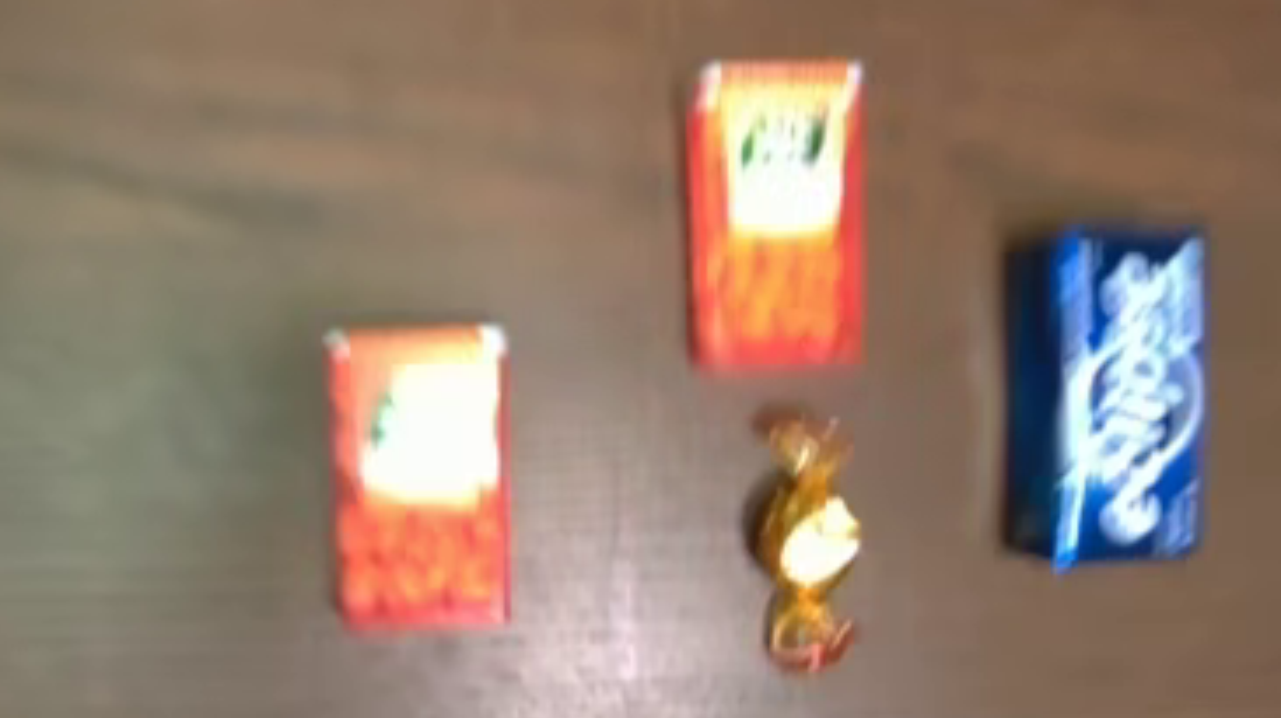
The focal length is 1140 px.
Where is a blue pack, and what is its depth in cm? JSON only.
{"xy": [1104, 295], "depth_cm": 25.9}
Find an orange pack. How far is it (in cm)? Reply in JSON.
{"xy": [778, 281], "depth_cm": 26.6}
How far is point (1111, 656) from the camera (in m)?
0.290
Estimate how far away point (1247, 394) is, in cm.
29.1
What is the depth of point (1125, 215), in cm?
28.3
